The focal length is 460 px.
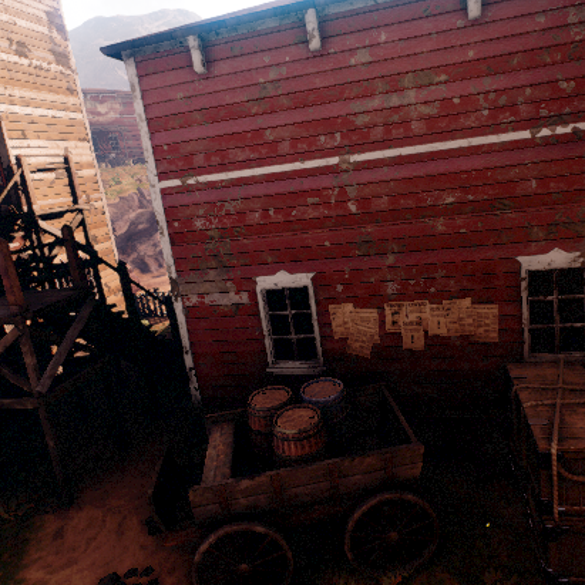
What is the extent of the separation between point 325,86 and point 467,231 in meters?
2.91

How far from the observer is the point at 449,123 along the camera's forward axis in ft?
19.7

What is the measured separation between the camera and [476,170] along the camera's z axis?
20.0 feet

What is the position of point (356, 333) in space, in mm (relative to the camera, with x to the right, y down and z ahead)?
(1035, 627, 7270)

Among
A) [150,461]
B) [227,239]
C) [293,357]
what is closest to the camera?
[227,239]

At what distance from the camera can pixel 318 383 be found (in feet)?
21.6

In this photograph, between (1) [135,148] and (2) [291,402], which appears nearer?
(2) [291,402]

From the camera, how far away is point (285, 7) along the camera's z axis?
592cm

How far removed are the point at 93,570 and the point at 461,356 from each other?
602cm

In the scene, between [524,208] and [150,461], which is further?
[150,461]

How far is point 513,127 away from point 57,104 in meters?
12.5

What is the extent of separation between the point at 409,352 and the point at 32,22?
43.5 feet

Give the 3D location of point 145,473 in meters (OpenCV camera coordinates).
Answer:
(-2.63, 3.23, 8.67)

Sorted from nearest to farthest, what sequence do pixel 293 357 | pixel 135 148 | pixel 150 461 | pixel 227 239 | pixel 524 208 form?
pixel 524 208, pixel 227 239, pixel 293 357, pixel 150 461, pixel 135 148

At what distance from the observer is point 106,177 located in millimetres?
35161

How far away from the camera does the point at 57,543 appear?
731cm

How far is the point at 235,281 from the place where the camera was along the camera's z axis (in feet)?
25.0

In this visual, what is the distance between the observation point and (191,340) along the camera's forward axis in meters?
8.17

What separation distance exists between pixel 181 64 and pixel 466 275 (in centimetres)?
532

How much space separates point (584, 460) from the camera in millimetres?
4779

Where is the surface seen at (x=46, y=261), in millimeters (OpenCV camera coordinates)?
(-5294, -726, 10098)

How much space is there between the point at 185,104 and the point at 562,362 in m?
6.75

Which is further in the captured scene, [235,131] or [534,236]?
[235,131]
